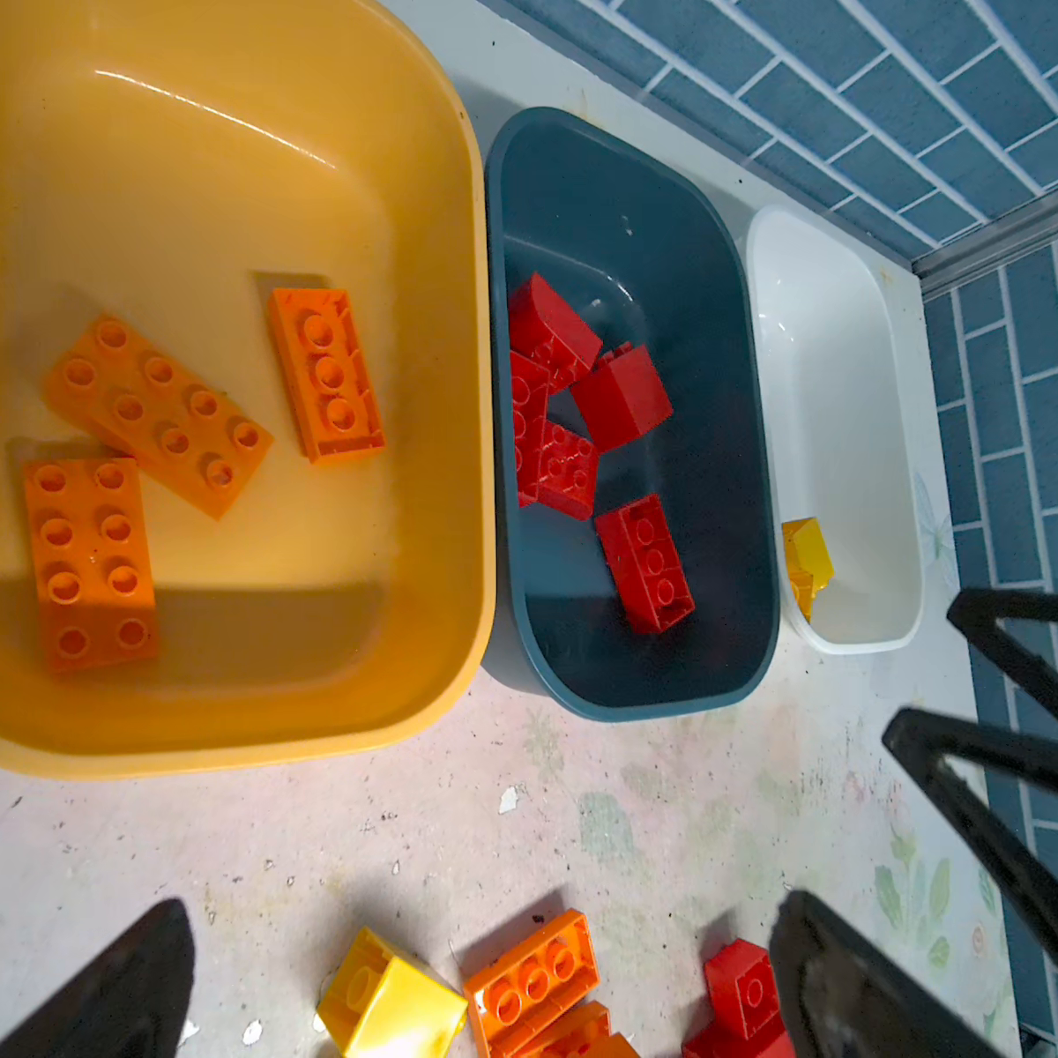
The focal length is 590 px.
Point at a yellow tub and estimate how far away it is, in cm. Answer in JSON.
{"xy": [146, 160], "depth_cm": 22.5}
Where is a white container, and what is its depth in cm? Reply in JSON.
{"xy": [816, 302], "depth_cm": 41.2}
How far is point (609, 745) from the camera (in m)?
0.323
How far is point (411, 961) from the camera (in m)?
0.234
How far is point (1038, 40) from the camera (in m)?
0.427
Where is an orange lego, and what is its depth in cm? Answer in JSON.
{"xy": [117, 387], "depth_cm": 19.5}
